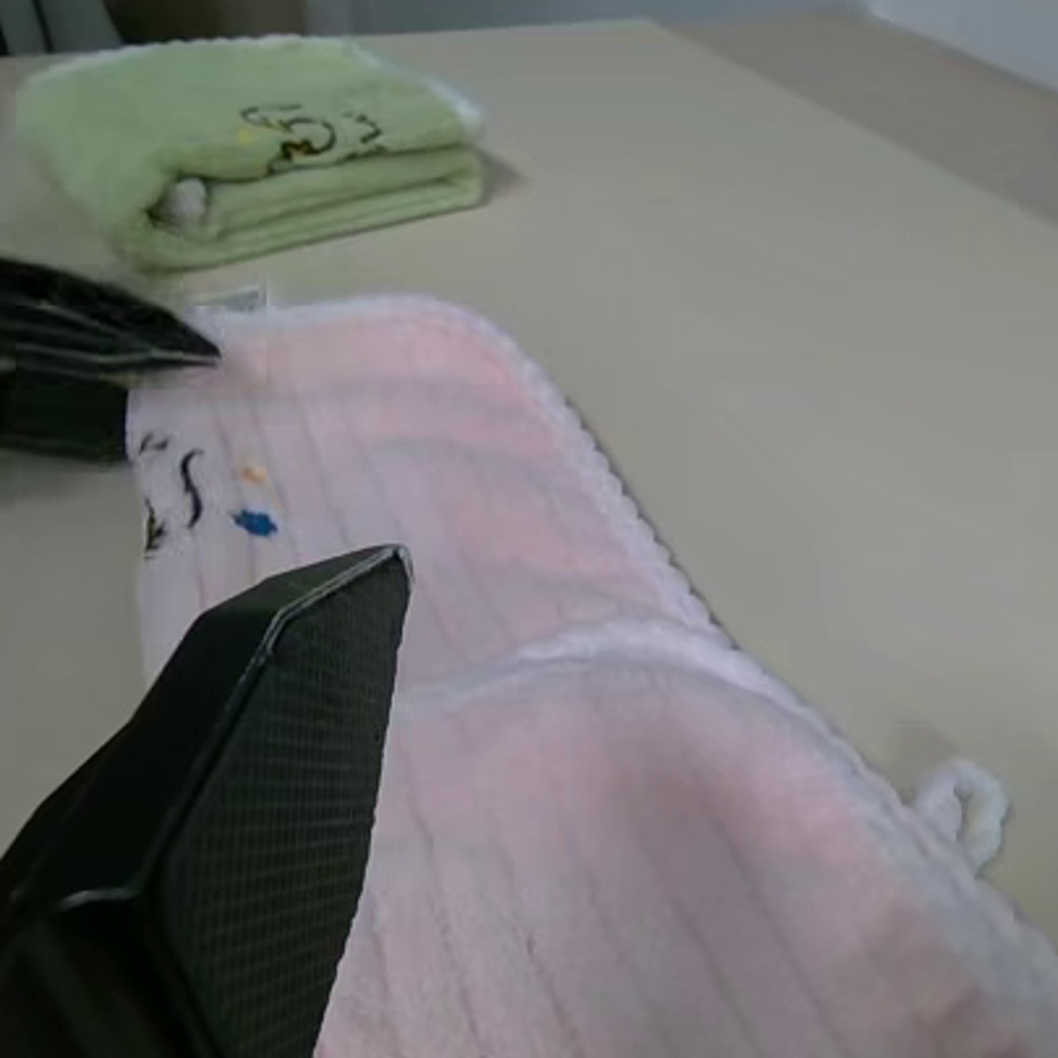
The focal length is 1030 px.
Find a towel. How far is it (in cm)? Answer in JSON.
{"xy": [205, 150], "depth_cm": 36.9}
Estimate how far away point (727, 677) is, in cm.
22.8
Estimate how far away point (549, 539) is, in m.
0.27
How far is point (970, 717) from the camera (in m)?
0.24
